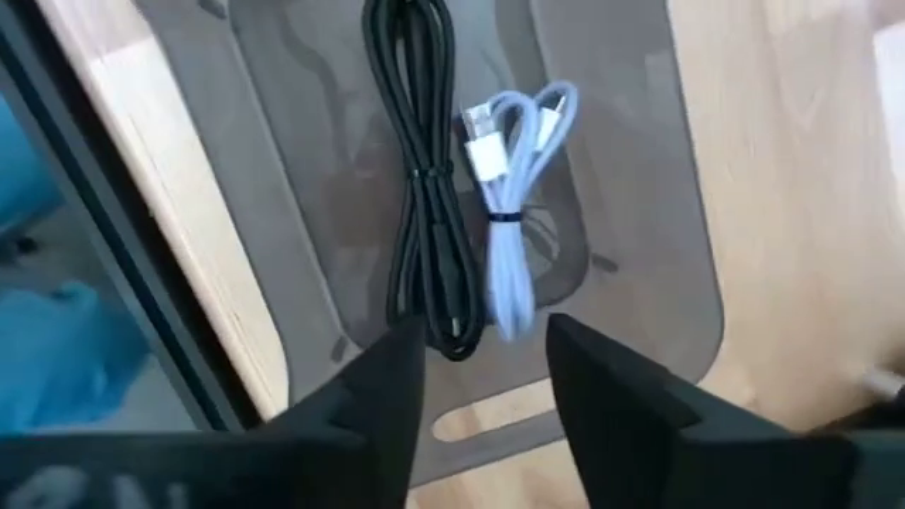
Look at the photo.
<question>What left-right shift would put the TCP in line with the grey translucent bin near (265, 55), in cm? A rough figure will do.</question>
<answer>My estimate is 8 centimetres left.</answer>
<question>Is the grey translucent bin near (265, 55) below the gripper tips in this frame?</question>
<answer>No.</answer>
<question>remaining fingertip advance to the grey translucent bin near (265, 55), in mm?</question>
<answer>I'd say 99 millimetres.</answer>
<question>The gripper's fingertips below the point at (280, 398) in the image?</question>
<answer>No.</answer>
